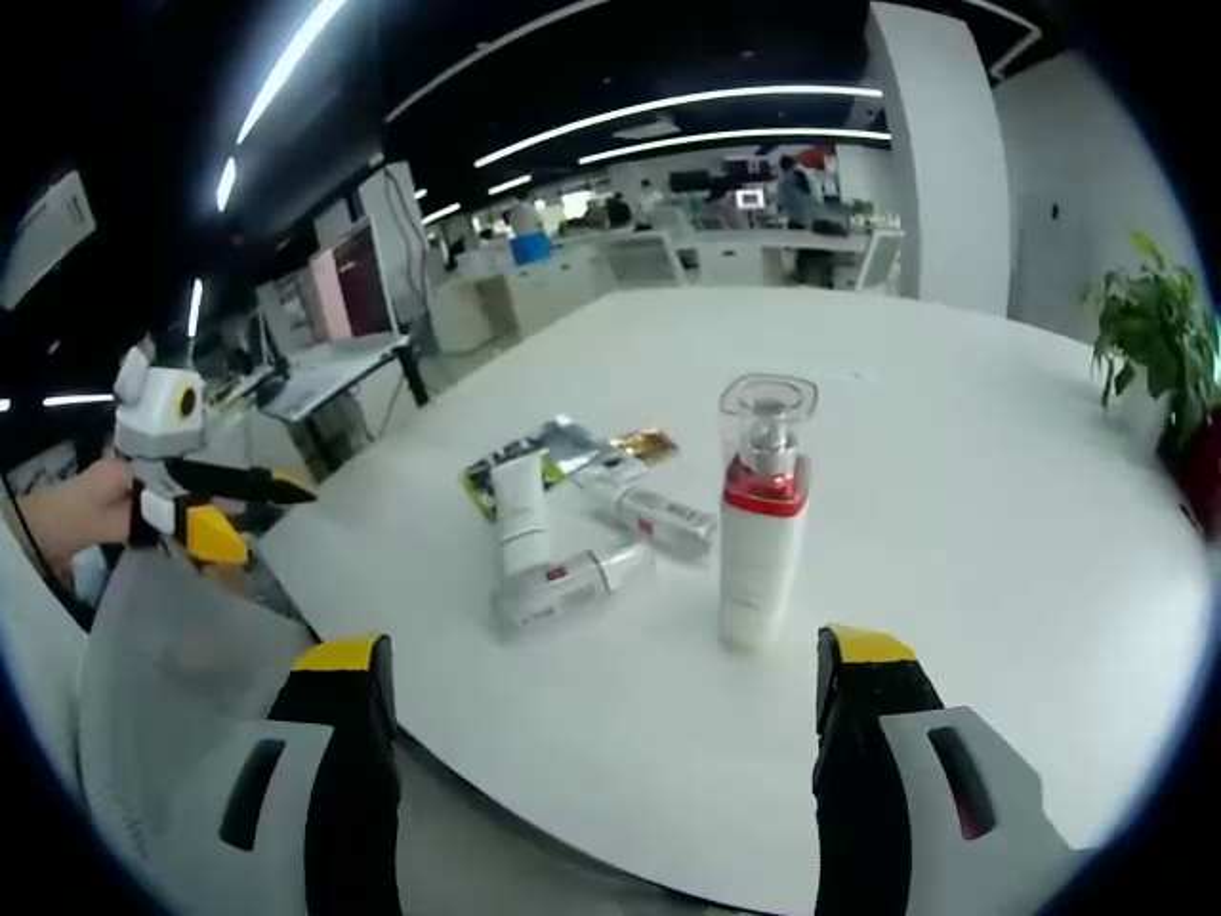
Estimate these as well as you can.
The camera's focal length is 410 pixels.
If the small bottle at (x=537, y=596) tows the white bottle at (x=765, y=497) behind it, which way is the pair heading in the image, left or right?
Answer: left
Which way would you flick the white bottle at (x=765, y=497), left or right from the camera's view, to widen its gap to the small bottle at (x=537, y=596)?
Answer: right
